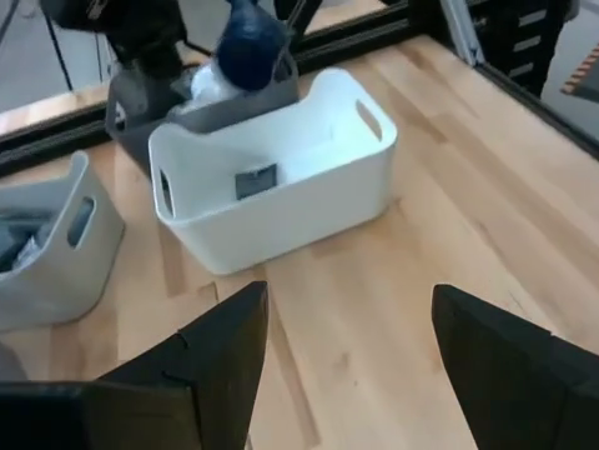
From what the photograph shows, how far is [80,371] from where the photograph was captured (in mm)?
320

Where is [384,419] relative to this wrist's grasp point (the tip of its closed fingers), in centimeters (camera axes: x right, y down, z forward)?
(4.1, 10.4, 14.6)

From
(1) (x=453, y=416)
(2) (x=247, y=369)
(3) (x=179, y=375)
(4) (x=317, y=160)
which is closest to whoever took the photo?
(3) (x=179, y=375)

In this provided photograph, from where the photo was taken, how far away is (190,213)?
1.314 ft

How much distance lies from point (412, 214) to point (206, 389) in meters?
0.319

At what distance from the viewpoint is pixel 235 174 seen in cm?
43.0

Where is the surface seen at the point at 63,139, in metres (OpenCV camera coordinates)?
(-0.299, -0.108, 0.520)

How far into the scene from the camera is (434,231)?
0.341 m

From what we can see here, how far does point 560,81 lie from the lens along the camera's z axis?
1758 mm

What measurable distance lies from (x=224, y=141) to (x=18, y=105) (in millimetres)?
2826

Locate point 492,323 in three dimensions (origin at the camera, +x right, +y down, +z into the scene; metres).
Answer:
(0.038, 0.020, 0.079)

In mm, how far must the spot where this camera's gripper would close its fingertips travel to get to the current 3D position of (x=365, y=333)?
199

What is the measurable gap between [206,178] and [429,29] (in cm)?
38.2

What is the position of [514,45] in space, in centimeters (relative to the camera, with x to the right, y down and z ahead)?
(32.9, -27.4, 60.3)

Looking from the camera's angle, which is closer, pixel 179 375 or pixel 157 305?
pixel 179 375

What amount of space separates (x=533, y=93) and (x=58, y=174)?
741 millimetres

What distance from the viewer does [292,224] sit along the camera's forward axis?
328mm

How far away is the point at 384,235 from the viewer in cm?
35.0

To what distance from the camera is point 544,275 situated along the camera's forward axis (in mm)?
296

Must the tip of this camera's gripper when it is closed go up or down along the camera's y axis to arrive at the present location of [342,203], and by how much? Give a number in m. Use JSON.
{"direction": "up", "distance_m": 0.038}

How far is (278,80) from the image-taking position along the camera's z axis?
40.2 cm

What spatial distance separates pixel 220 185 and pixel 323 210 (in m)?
0.143

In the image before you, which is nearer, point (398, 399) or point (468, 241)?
point (398, 399)

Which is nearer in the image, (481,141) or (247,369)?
(247,369)

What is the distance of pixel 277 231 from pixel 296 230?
0.016m

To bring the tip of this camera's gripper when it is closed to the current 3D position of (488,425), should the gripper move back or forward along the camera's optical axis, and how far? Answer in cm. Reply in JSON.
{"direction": "back", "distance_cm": 3.1}

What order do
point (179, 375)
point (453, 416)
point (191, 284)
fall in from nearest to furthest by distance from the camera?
point (179, 375), point (453, 416), point (191, 284)
